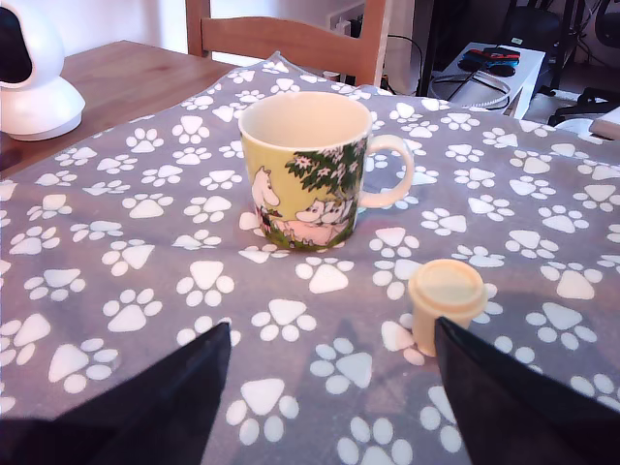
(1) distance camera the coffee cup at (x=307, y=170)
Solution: Around 24.8 cm.
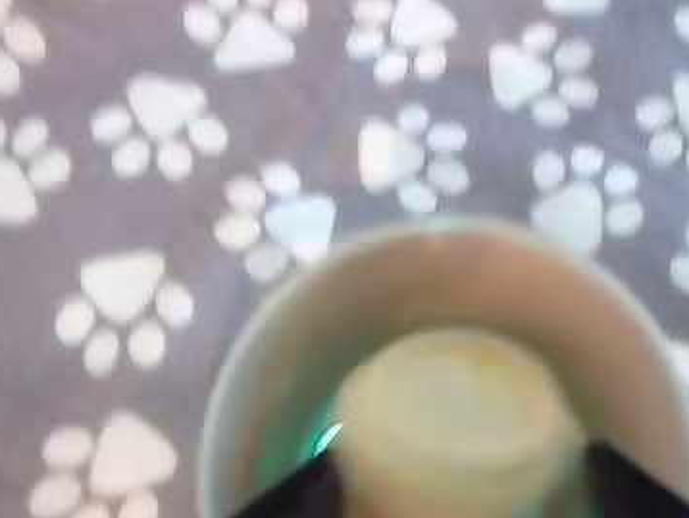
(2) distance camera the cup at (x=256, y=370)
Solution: Around 14.6 cm.
